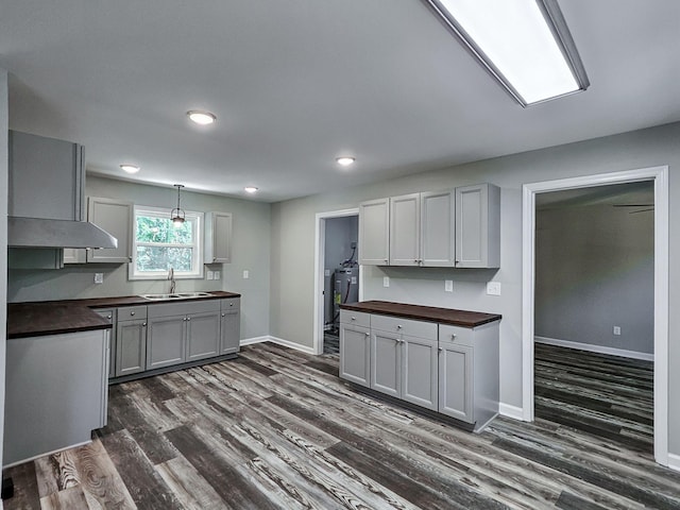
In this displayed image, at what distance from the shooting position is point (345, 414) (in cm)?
320

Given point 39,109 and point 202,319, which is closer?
point 39,109

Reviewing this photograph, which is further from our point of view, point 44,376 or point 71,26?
point 44,376

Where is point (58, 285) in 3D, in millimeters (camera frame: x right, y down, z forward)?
(-3215, 346, 4016)

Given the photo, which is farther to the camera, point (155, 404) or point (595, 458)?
point (155, 404)

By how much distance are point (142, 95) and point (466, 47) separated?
1.88 meters

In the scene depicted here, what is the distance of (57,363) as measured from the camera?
8.36 feet

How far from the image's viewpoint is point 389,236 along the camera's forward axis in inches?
151

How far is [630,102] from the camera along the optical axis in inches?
85.8

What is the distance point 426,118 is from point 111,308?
3.78 meters

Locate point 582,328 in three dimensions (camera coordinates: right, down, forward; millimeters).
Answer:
(3928, 1195, 5680)

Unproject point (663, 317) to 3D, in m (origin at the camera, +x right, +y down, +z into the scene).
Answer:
(2.29, 0.44, 2.49)

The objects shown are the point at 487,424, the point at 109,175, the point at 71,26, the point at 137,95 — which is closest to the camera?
the point at 71,26

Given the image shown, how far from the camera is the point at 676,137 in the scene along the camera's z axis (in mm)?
2467

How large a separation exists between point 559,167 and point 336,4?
249 cm

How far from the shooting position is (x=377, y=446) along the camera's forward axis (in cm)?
265

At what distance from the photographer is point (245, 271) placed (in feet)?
18.9

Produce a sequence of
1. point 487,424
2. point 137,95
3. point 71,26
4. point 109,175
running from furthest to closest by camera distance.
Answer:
point 109,175 > point 487,424 > point 137,95 > point 71,26

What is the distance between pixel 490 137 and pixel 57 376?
3.74 m

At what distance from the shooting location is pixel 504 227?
3291mm

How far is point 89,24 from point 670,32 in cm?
253

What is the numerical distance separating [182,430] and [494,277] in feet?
10.0

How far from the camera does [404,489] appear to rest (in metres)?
2.16
